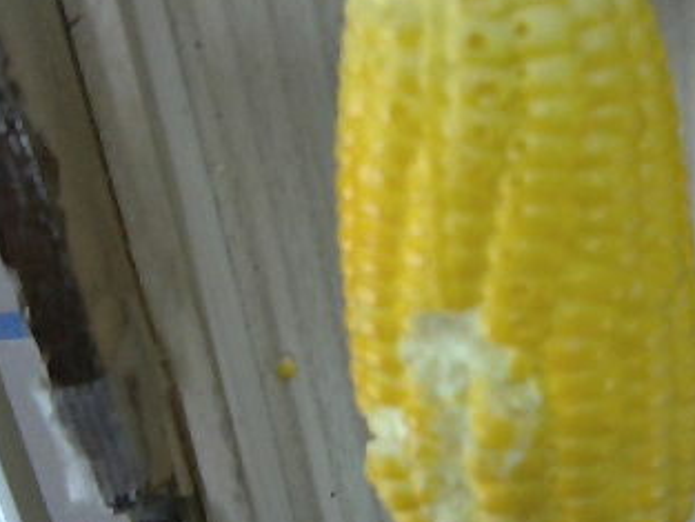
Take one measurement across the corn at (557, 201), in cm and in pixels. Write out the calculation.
True size: about 4.1 cm
Opposite edges: (340, 220), (686, 191)
Size in pixels = sqrt((686 - 340)^2 + (220 - 191)^2) = 347 px
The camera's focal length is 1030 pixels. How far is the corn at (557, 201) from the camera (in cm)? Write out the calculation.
Distance from the camera = focal length * true size / size in pixels = 1030 * 4.1 / 347 = 12.2 cm
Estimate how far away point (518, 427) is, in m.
0.12
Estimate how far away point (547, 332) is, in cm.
11.4
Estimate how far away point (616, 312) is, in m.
0.12
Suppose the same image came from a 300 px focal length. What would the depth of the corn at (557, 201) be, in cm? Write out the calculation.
Distance from the camera = focal length * true size / size in pixels = 300 * 4.1 / 347 = 3.5 cm
